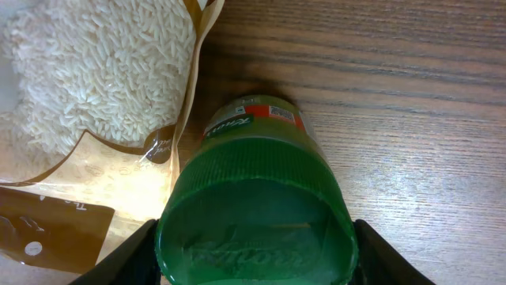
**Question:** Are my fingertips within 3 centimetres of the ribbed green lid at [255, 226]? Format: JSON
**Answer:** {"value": true}

